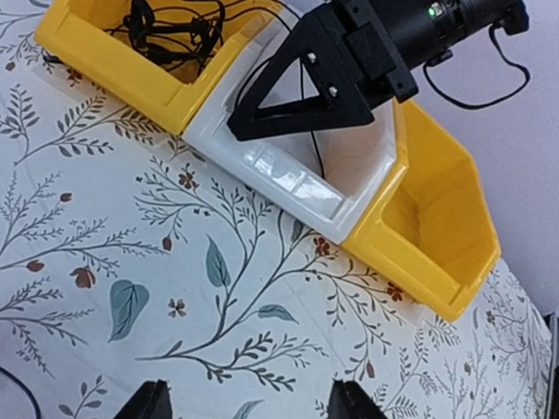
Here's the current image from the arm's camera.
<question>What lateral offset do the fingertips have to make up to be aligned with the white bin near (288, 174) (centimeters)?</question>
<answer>Close to 2.2 centimeters to the right.</answer>
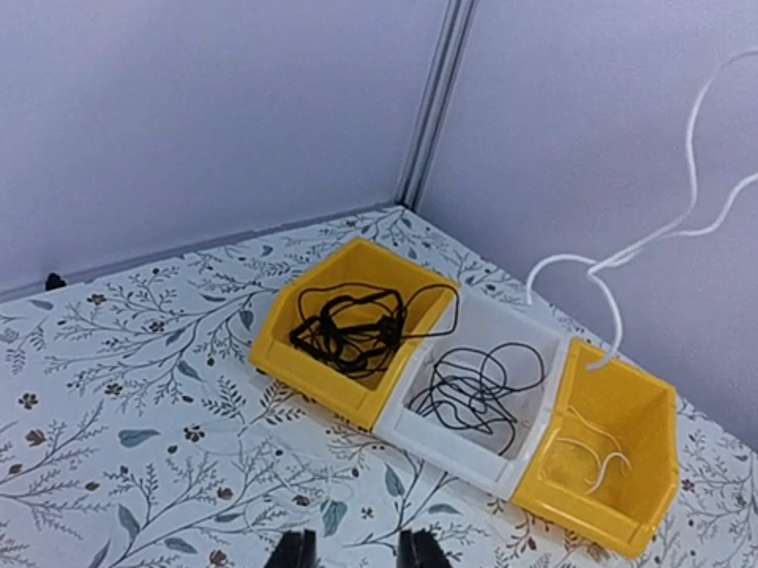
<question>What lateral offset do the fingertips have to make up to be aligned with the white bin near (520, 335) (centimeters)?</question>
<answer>Close to 15.6 centimeters to the right.</answer>
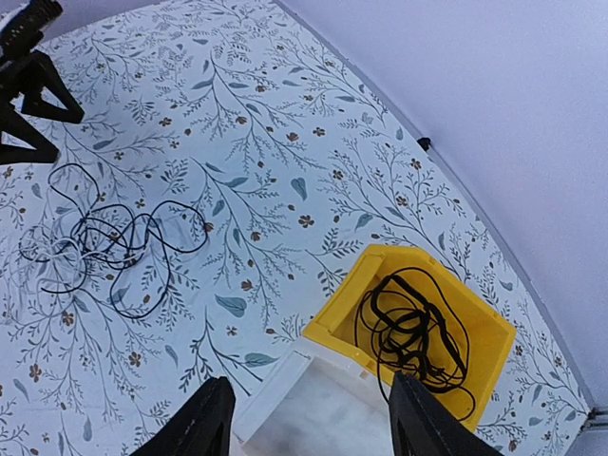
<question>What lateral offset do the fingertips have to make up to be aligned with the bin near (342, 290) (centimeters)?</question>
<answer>Close to 3.5 centimeters to the right.</answer>
